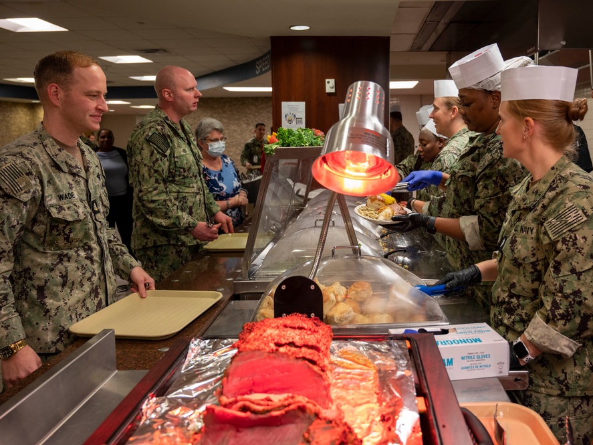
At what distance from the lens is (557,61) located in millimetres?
4883

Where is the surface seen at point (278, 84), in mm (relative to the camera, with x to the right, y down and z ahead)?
(-228, -1733, 6502)

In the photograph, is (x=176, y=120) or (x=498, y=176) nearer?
(x=498, y=176)

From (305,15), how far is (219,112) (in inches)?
470

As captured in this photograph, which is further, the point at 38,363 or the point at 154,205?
the point at 154,205

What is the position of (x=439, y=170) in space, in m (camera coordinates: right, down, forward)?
(0.92, -0.33, 3.35)

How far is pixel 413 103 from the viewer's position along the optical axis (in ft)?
55.9

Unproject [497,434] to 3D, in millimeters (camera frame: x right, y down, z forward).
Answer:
(392, 414, 1014)

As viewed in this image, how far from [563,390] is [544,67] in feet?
3.42

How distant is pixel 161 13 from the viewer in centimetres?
558

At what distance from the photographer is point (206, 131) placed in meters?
4.46

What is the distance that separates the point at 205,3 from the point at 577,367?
452cm

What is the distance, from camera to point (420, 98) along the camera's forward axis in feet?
55.6

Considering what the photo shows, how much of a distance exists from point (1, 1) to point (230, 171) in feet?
11.1

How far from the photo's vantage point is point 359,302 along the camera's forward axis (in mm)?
1595

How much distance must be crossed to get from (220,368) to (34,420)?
376 mm

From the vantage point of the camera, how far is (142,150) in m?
2.98

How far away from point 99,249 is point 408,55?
8.83m

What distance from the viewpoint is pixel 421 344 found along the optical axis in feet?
3.69

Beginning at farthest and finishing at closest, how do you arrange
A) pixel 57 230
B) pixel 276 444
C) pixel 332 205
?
pixel 57 230, pixel 332 205, pixel 276 444

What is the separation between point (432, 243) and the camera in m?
3.22

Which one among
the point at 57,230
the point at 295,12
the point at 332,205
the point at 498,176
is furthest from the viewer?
the point at 295,12

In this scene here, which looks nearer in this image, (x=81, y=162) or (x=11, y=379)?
(x=11, y=379)
